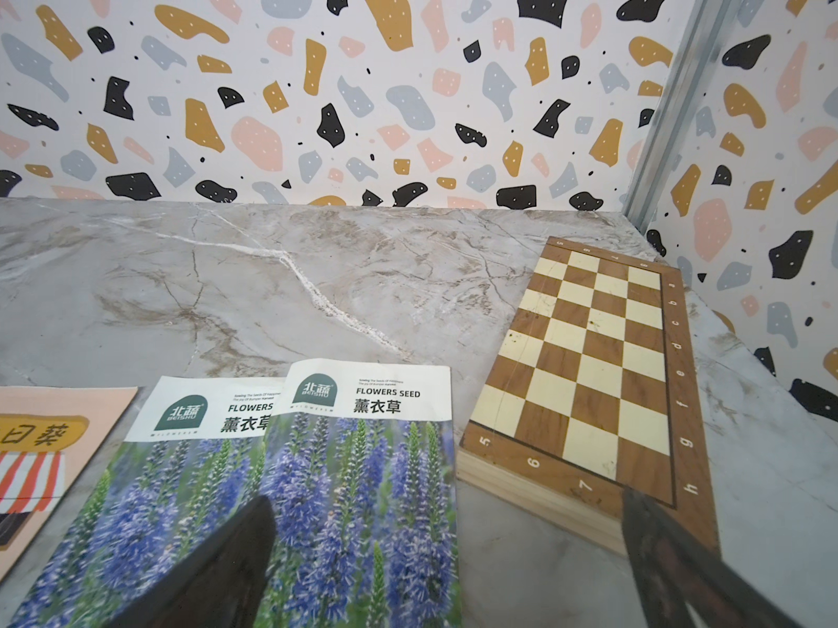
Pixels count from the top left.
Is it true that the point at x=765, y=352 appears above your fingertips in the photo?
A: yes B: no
A: yes
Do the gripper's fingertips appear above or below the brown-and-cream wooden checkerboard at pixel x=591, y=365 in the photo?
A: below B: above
A: below
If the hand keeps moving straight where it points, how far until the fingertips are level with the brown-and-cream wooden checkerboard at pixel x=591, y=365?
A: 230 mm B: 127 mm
B: 127 mm
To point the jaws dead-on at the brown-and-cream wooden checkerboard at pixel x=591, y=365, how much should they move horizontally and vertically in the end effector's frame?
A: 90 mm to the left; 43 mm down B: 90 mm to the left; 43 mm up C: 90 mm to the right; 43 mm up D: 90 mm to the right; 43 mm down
D: 90 mm to the right; 43 mm down
